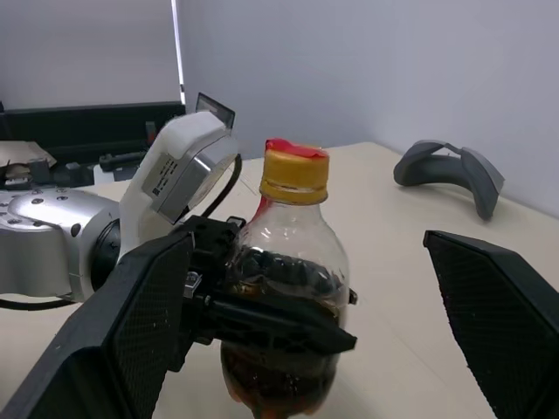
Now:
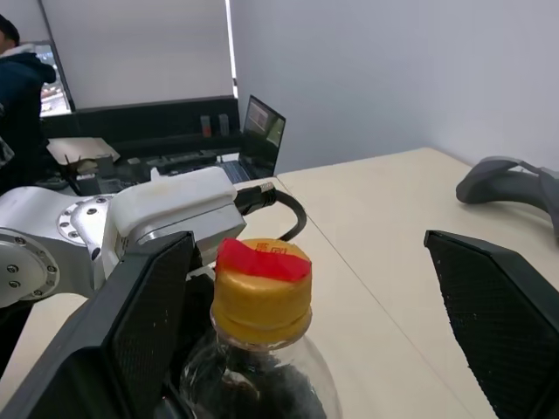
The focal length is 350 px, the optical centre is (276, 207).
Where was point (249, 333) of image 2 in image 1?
moved
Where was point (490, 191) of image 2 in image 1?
[422, 174]
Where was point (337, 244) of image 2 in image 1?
hidden
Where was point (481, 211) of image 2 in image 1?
[415, 193]
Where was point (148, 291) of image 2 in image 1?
on the gripper
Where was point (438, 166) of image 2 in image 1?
[377, 156]
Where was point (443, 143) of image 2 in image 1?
[380, 135]
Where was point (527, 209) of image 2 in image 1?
[455, 190]
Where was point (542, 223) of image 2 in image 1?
[468, 201]
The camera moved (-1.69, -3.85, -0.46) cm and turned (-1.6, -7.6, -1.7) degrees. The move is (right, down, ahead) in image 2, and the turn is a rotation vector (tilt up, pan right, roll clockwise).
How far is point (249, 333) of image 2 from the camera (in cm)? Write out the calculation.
Same point in image 1: it moved, so can't triangulate
Estimated depth ≈ 9.4 cm
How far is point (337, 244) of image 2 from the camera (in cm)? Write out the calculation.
Same point in image 1: hidden, so can't triangulate
Estimated depth ≈ 49.7 cm
